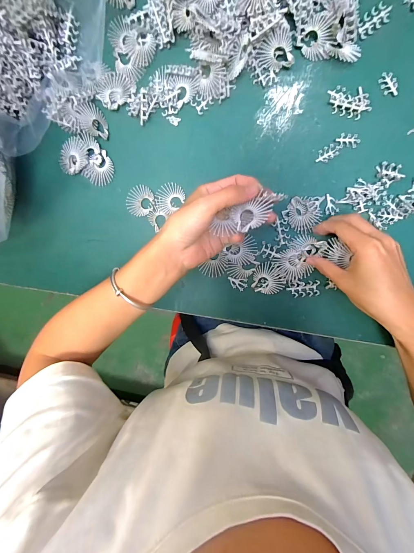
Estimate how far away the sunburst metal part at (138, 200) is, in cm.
34.6
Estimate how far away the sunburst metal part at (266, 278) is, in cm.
33.4
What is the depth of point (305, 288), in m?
0.329
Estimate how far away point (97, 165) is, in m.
0.341
